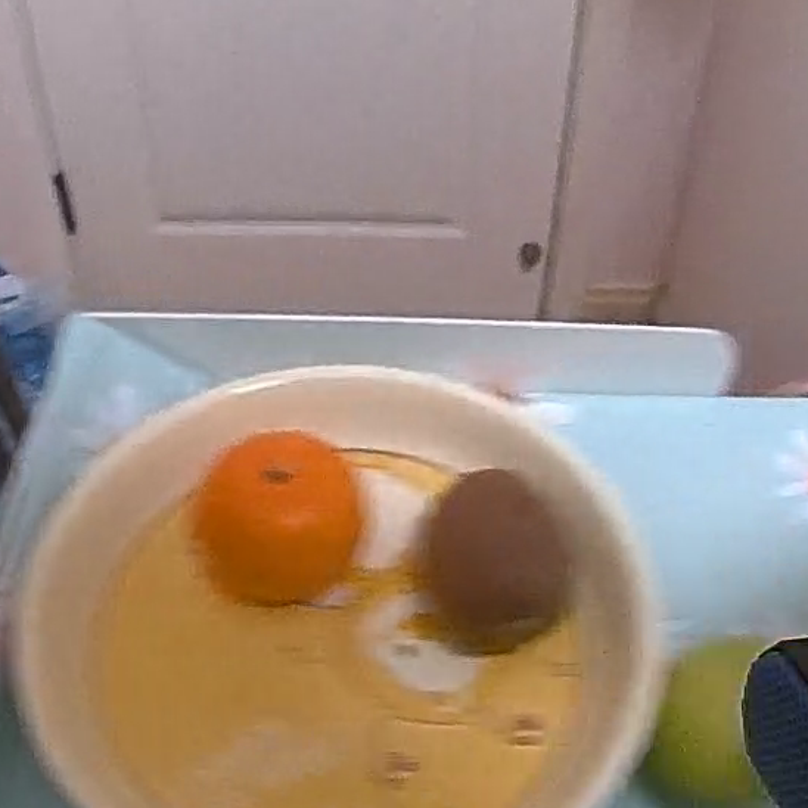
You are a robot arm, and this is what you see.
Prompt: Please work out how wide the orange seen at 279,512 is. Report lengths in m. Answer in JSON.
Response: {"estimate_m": 0.054}

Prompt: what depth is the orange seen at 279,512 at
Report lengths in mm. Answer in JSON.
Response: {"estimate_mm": 277}

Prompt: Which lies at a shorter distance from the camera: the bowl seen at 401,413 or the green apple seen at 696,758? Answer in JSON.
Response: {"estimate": "green apple"}

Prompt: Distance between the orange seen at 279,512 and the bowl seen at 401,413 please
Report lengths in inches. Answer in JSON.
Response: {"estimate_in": 3.0}

